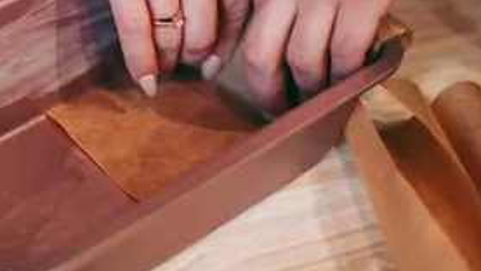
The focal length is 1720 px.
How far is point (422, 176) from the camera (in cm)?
83.7
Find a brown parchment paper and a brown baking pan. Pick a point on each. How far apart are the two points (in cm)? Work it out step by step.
Brown parchment paper: at (162, 124), depth ≈ 88.4 cm
Brown baking pan: at (16, 169), depth ≈ 85.6 cm
Difference across the image ≈ 7.6 cm
Depth difference = 88.4 − 85.6 = 2.8 cm
Distance = √(difference across the image² + depth difference²) = √(7.6² + 2.8²) = 8.1 cm
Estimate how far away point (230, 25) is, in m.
0.886
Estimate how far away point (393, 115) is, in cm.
88.5
